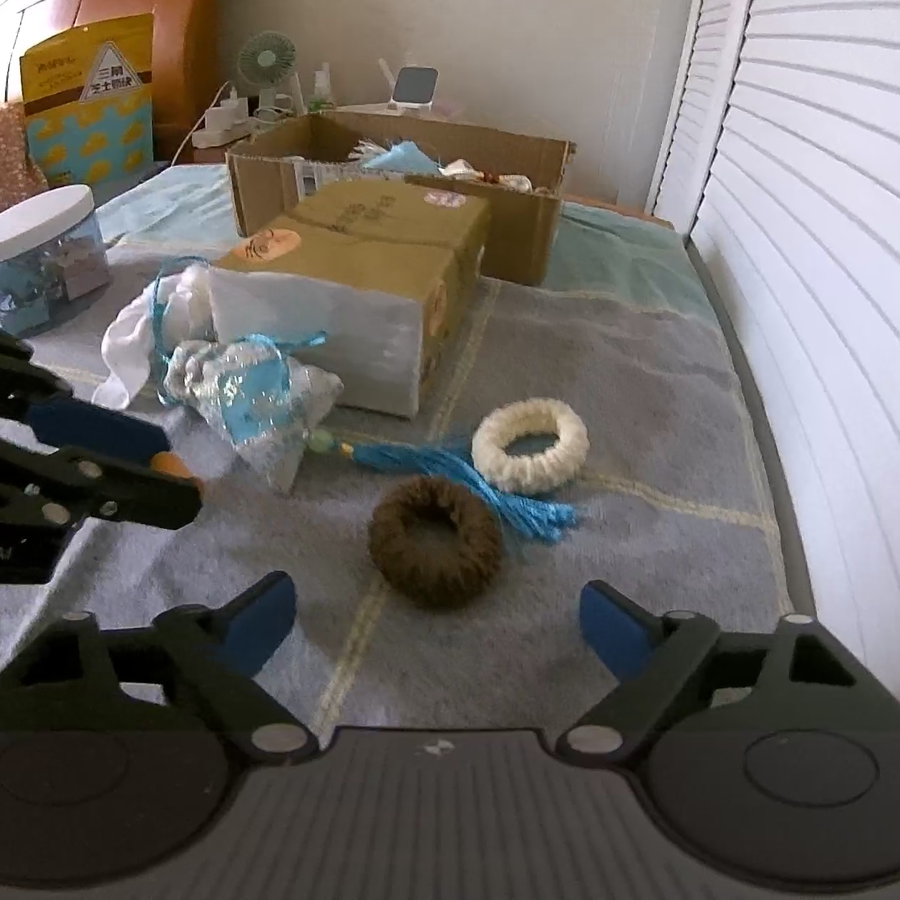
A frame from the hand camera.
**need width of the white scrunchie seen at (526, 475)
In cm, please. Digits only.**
4.5

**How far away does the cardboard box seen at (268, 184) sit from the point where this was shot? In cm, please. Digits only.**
31.1

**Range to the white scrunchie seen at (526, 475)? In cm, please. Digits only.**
19.1

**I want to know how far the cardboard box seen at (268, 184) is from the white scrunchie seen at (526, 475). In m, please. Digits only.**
0.268

